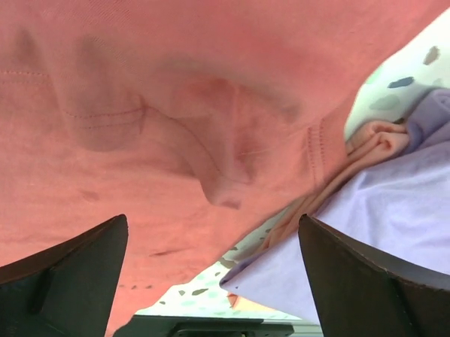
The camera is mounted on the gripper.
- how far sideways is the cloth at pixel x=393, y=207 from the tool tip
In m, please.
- 0.125 m right
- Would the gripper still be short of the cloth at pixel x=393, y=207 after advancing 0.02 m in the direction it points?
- yes
